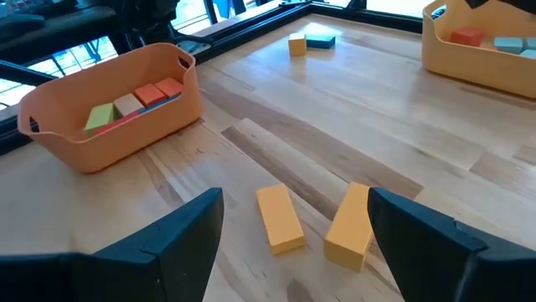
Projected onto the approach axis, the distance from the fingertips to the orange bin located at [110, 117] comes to 27.2 centimeters.
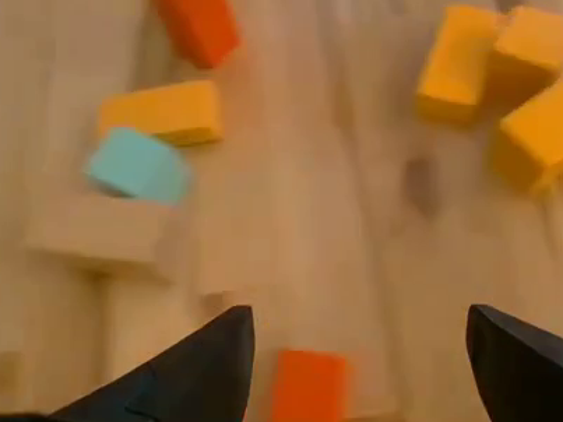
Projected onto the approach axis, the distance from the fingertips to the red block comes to 4.7 centimeters.
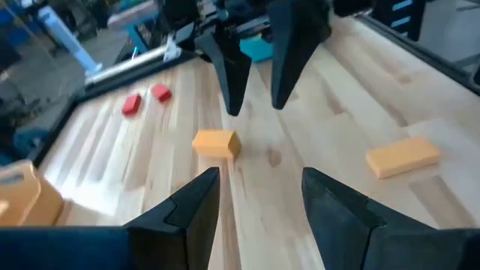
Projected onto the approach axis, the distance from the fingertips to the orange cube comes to 21.2 centimeters.
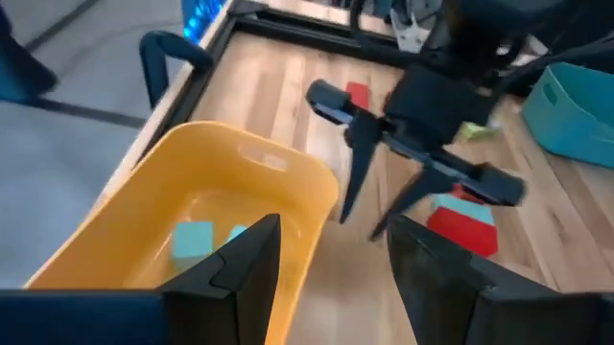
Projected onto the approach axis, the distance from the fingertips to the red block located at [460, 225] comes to 17.6 centimeters.
